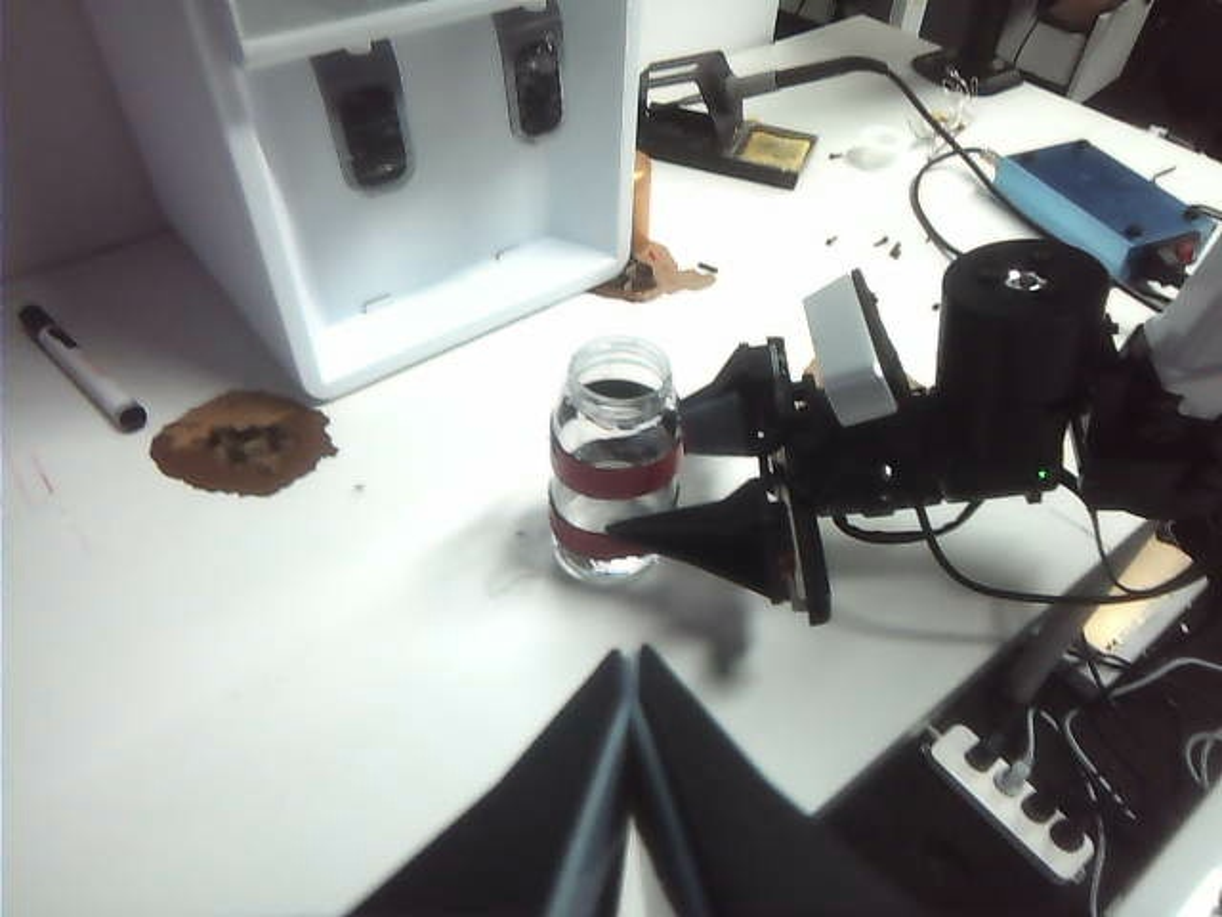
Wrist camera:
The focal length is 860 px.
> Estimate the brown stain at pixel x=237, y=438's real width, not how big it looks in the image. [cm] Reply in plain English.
The brown stain at pixel x=237, y=438 is approximately 10.8 cm in width.
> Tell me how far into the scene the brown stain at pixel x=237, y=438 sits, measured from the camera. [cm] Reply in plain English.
From the lens, the brown stain at pixel x=237, y=438 is about 52.4 cm away.
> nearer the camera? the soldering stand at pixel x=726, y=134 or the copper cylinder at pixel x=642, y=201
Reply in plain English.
Looking at the soldering stand at pixel x=726, y=134 and the copper cylinder at pixel x=642, y=201, the camera sits closer to the copper cylinder.
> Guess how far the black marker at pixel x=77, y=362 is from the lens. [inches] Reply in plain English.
Seen from the camera, the black marker at pixel x=77, y=362 lies at a depth of 21.7 in.
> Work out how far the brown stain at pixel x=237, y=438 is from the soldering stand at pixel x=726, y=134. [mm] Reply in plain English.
The straight-line distance between the brown stain at pixel x=237, y=438 and the soldering stand at pixel x=726, y=134 is 483 mm.
